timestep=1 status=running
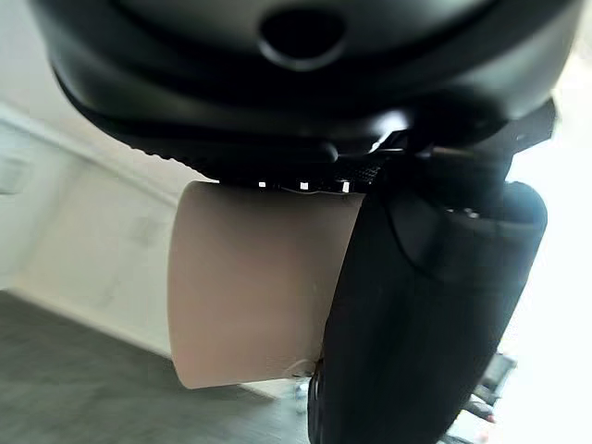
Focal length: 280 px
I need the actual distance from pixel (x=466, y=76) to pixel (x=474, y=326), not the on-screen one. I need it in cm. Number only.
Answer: 5.0
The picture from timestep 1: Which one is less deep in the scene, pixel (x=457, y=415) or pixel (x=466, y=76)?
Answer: pixel (x=466, y=76)
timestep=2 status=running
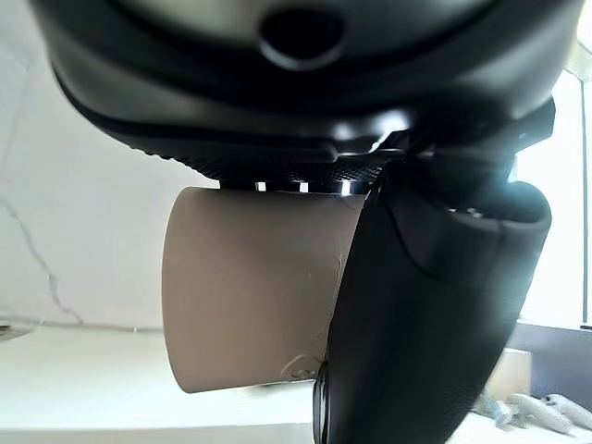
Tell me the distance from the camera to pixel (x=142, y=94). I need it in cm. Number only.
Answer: 5.3
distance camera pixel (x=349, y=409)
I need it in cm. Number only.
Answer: 7.8
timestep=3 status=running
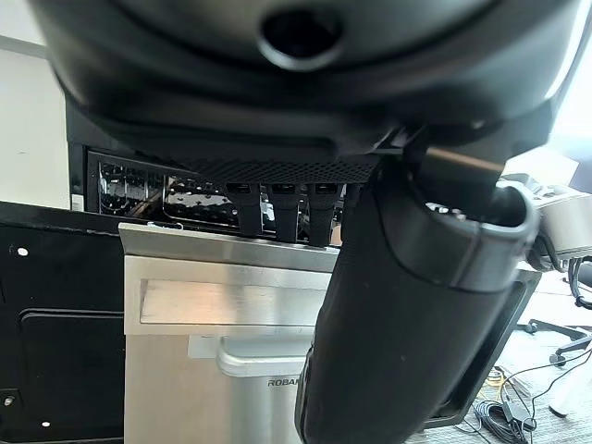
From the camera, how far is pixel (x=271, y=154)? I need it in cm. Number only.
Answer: 6.7
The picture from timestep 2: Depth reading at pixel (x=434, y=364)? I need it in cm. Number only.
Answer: 6.9
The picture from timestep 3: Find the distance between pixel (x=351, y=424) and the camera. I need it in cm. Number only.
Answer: 8.2
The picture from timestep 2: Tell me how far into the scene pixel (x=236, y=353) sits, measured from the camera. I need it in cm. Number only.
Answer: 9.4
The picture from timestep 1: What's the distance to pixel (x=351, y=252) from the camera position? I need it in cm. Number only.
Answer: 8.0
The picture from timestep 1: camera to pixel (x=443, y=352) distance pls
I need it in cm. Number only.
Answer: 6.5
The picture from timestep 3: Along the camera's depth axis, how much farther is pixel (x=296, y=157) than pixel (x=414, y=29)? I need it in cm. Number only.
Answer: 2.4
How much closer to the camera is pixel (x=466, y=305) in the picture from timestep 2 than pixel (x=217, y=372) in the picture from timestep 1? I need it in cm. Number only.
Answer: 2.2
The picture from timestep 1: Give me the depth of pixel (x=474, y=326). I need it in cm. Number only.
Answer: 6.2
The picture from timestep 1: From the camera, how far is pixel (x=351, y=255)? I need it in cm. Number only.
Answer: 7.9
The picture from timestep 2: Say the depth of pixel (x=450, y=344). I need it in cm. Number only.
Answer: 6.7
